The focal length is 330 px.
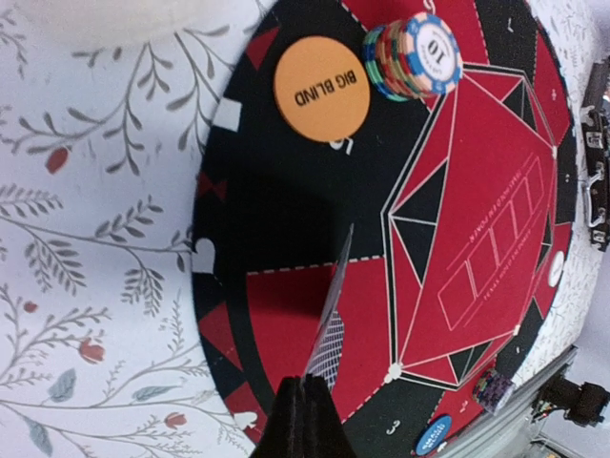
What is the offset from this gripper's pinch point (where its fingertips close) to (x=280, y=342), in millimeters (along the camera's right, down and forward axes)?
(-11, 5, 58)

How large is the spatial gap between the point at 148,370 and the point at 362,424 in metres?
0.152

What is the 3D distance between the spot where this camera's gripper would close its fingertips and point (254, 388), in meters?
0.069

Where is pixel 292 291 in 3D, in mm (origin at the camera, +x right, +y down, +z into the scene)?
(-5, 31, 149)

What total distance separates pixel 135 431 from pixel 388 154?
0.193 metres

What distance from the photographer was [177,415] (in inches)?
5.31

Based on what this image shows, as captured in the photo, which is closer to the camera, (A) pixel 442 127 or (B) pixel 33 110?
(B) pixel 33 110

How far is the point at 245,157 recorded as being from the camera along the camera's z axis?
128 millimetres

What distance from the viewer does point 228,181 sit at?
0.126 meters

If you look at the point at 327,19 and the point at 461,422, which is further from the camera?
the point at 461,422

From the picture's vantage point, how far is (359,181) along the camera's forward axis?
0.512ft

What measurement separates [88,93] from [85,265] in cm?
6.6

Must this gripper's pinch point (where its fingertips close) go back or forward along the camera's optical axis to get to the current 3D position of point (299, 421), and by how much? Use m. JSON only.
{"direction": "back", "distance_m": 0.020}

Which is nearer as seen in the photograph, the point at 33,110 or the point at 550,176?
the point at 33,110

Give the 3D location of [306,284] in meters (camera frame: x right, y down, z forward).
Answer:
(0.002, 0.028, 0.153)

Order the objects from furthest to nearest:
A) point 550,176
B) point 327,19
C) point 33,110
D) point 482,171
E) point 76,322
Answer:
1. point 550,176
2. point 482,171
3. point 327,19
4. point 76,322
5. point 33,110

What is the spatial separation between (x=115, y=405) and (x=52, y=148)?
0.116 metres

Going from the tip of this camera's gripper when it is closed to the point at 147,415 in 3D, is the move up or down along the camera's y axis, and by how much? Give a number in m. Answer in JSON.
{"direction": "down", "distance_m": 0.041}

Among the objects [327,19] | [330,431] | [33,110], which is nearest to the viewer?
[330,431]

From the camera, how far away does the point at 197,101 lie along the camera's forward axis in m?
0.117

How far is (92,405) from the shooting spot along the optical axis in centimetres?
11.4

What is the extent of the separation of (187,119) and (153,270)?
61 mm

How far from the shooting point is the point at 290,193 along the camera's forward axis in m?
0.140

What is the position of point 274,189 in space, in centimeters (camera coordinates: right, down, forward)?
(-1.1, -1.5, 13.7)

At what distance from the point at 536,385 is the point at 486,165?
497 millimetres

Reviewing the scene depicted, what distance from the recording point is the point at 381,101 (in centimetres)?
15.4

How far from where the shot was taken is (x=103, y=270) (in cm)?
11.1
